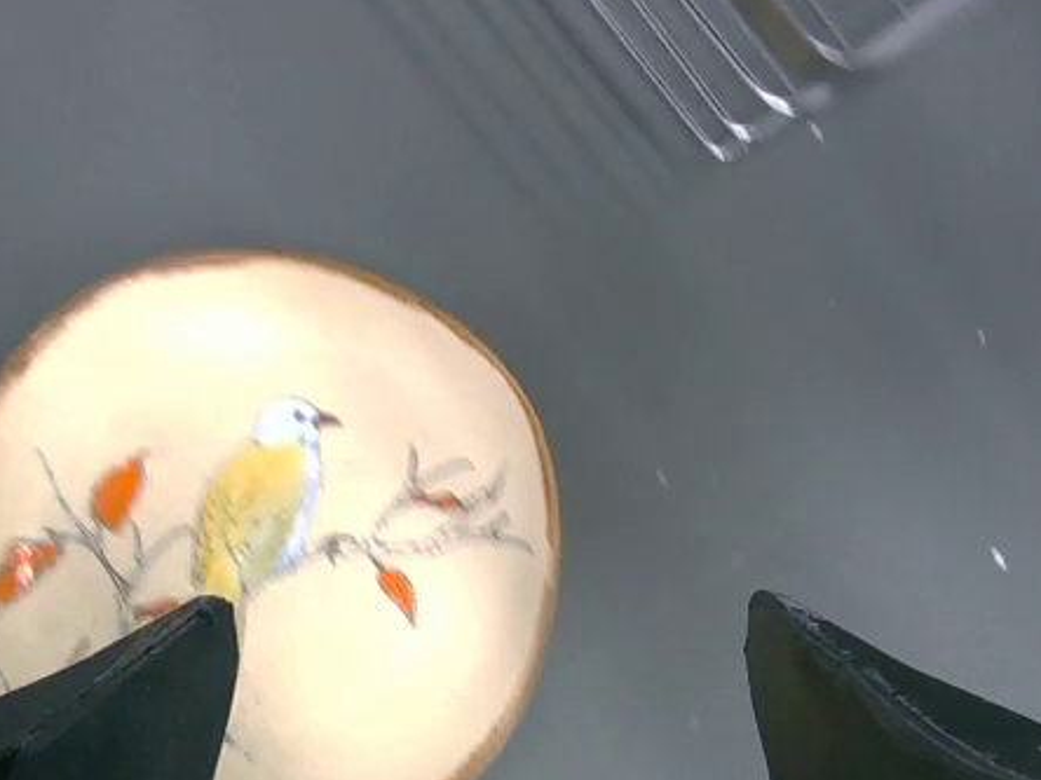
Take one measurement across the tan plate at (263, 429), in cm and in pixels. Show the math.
Real size ≈ 20.7 cm
Opposite edges: (3, 374), (521, 708)
Size in the image = √((521 - 3)² + (708 - 374)²) = 616 px
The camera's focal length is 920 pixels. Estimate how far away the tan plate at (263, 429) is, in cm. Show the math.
Distance = focal length · real size / size in the image = 920 · 20.7 / 616 = 30.9 cm
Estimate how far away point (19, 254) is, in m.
0.315
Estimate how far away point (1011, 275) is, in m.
0.370
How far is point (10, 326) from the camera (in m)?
0.313
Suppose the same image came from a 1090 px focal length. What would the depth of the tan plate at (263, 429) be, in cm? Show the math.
Distance = focal length · real size / size in the image = 1090 · 20.7 / 616 = 36.6 cm
